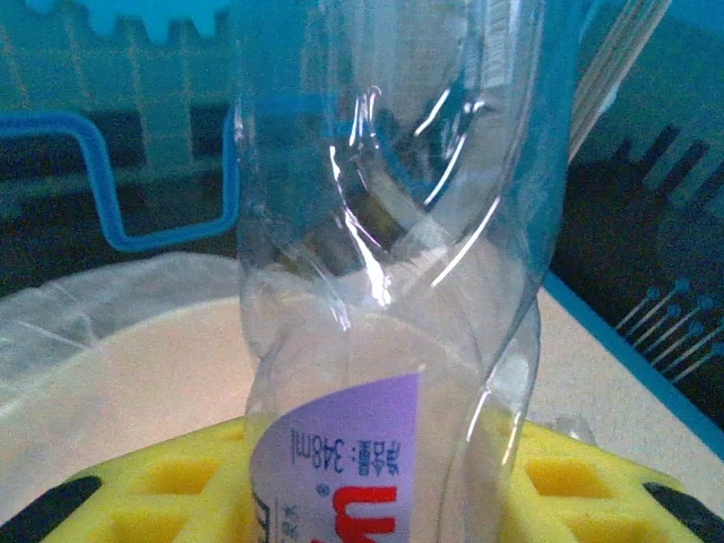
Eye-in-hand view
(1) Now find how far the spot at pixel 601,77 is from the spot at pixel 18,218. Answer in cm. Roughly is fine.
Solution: 73
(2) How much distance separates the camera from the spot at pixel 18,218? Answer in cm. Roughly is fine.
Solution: 36
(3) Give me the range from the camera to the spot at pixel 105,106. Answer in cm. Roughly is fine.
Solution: 34
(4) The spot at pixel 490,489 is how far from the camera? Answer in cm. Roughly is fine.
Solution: 7
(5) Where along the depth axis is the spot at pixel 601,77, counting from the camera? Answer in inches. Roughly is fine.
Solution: 25
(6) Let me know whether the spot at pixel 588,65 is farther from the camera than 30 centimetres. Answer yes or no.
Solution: Yes
